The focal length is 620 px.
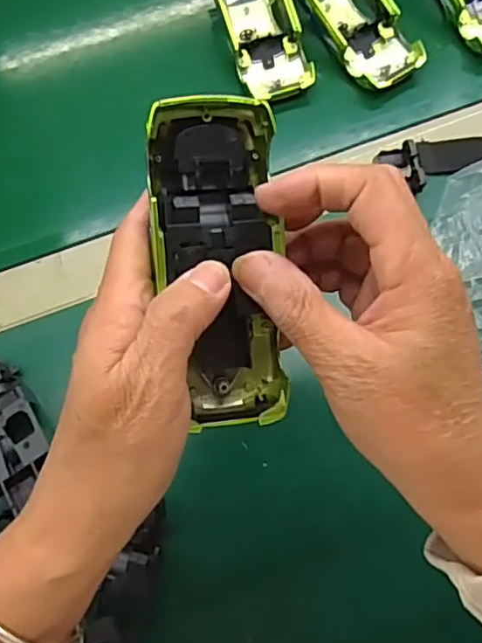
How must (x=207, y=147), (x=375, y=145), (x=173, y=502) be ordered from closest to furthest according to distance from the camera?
(x=207, y=147), (x=173, y=502), (x=375, y=145)

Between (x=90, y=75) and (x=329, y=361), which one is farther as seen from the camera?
(x=90, y=75)

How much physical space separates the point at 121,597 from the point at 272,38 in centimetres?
39.6

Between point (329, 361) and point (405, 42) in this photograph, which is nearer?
point (329, 361)

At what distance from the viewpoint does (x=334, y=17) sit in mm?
483

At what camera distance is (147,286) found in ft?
0.798

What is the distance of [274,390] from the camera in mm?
268

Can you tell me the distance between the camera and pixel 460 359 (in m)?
0.221

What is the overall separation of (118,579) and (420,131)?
35.0cm

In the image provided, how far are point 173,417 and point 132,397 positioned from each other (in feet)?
0.054

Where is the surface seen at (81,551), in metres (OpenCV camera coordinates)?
(-0.056, 0.080, 0.225)

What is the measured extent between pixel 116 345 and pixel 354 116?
0.315m

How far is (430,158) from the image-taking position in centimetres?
44.0

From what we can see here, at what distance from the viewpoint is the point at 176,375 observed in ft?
0.734

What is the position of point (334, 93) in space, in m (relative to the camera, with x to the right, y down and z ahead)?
(0.071, -0.173, 0.465)

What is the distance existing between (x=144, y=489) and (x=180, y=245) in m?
0.093

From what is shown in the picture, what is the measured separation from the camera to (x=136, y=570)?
342 millimetres

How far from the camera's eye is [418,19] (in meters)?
0.485

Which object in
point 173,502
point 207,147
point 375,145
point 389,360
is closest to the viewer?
point 389,360

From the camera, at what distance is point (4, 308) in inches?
16.14

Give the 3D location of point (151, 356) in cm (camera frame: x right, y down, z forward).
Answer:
(-3.2, 1.2, 22.1)
